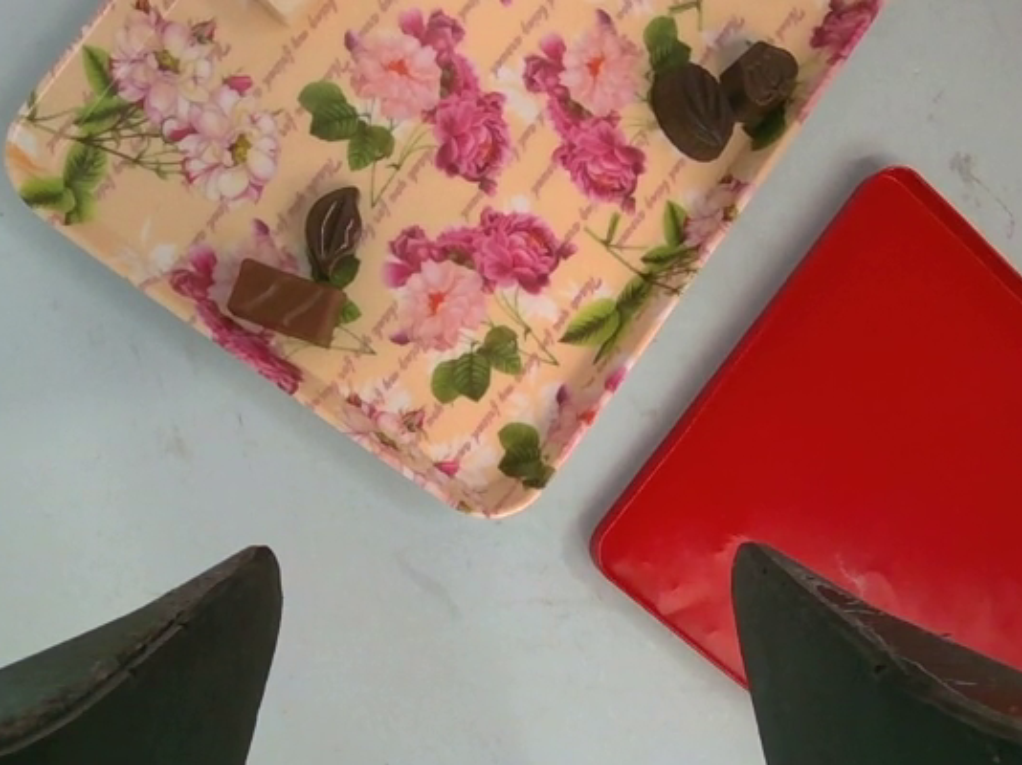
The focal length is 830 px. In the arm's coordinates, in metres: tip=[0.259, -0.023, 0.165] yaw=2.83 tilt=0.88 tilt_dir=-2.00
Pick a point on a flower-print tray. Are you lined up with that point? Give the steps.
Flower-print tray: at (209, 113)
Going straight down, the gripper lands at: (450, 508)
Offset right in the picture: about -0.082 m
Offset up in the picture: about 0.137 m
Picture right, in the arm's axes = (cos(yaw), sin(yaw)) = (cos(2.83), sin(2.83)) = (-0.952, 0.307)
Picture up, in the arm's axes = (-sin(yaw), cos(yaw)) = (-0.307, -0.952)
Move = offset right * picture right + offset up * picture up = -0.082 * (-0.952, 0.307) + 0.137 * (-0.307, -0.952) = (0.036, -0.156) m
Target = tip + move = (0.259, -0.023) + (0.036, -0.156) = (0.295, -0.179) m
Length of the move = sqrt(0.036^2 + (-0.156)^2) = 0.160 m
Lined up (within 0.02 m)? 0.160 >= 0.02, so no
